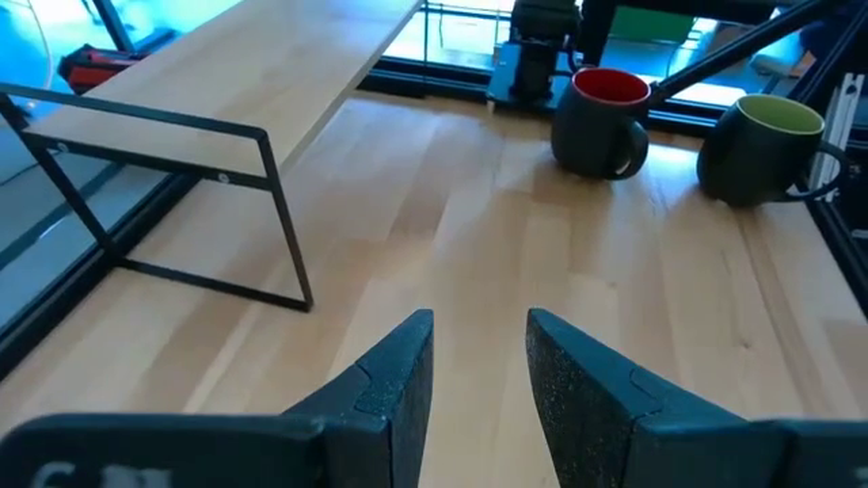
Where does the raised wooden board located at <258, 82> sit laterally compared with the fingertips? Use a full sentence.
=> The lateral move that lines the hand up with the raised wooden board located at <258, 82> is 168 mm to the left.
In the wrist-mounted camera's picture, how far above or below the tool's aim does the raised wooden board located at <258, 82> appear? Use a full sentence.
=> Looking through the wrist camera, the vertical separation between the gripper's forward line and the raised wooden board located at <258, 82> is 62 mm up.
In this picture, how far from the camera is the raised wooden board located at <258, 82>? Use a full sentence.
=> Along the camera's viewing axis, the raised wooden board located at <258, 82> is 380 mm out.
